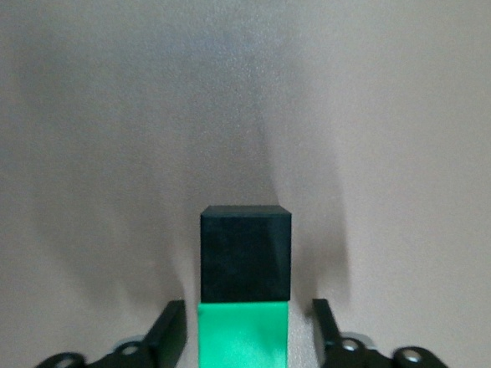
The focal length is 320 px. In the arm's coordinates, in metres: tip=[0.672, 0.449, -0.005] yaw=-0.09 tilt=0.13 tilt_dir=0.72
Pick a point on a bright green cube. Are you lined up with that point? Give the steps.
Bright green cube: at (242, 335)
Spot straight below the gripper: (248, 313)
Error right in the picture ~ -0.003 m
Error up in the picture ~ 0.007 m, after correcting for the viewing angle (in raw pixels, the point is below the landing spot)
Picture right, in the arm's axes = (cos(yaw), sin(yaw)) = (cos(-0.09), sin(-0.09)) = (0.996, -0.090)
Picture up, in the arm's axes = (-sin(yaw), cos(yaw)) = (0.090, 0.996)
Move = error right * picture right + error up * picture up = -0.003 * (0.996, -0.090) + 0.007 * (0.090, 0.996) = (-0.002, 0.007) m
New position = tip + move = (0.672, 0.449) + (-0.002, 0.007) = (0.670, 0.456) m
Distance to move = sqrt((-0.002)**2 + 0.007**2) = 0.007 m
Lined up (within 0.02 m)? 0.007 < 0.02, so yes
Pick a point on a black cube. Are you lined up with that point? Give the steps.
Black cube: at (246, 243)
Spot straight below the gripper: (248, 313)
Error right in the picture ~ -0.001 m
Error up in the picture ~ 0.042 m
Picture right, in the arm's axes = (cos(yaw), sin(yaw)) = (cos(-0.09), sin(-0.09)) = (0.996, -0.090)
Picture up, in the arm's axes = (-sin(yaw), cos(yaw)) = (0.090, 0.996)
Move = error right * picture right + error up * picture up = -0.001 * (0.996, -0.090) + 0.042 * (0.090, 0.996) = (0.003, 0.042) m
New position = tip + move = (0.672, 0.449) + (0.003, 0.042) = (0.675, 0.491) m
Distance to move = sqrt(0.003**2 + 0.042**2) = 0.042 m
Lined up (within 0.02 m)? 0.042 >= 0.02, so no
